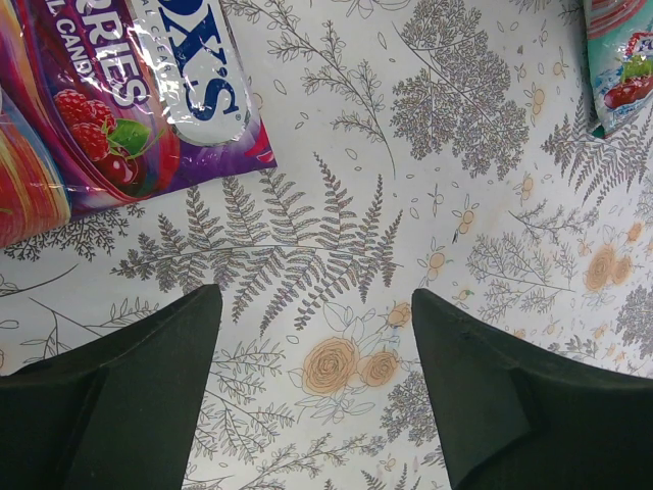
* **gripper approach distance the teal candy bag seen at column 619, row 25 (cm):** 18.7
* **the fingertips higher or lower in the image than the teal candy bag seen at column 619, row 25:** lower
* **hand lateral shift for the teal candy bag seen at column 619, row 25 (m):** 0.190 right
